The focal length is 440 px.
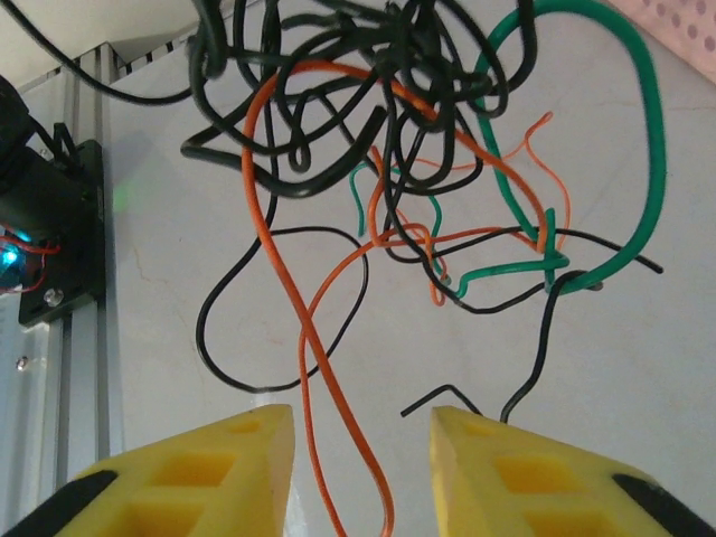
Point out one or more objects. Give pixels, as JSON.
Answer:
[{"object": "thin orange wire", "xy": [291, 291]}]

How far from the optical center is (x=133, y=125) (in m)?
0.44

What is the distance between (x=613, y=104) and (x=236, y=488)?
12.48 inches

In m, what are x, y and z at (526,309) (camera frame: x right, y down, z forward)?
(0.090, 0.022, 0.232)

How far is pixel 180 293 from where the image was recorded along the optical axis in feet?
1.01

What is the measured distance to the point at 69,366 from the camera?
1.003 feet

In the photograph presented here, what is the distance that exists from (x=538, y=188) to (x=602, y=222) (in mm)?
41

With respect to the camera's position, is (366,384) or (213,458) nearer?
(213,458)

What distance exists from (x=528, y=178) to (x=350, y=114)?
0.15 meters

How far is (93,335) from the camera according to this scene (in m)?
0.31

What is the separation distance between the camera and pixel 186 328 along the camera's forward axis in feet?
0.96

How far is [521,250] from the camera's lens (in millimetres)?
249

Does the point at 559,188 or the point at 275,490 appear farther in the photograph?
the point at 559,188

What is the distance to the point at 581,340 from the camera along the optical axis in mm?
216

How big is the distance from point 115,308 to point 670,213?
36.2cm

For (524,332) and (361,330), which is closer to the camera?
(524,332)

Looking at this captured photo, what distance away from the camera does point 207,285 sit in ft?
1.00

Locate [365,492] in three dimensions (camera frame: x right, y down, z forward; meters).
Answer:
(0.005, 0.108, 0.210)
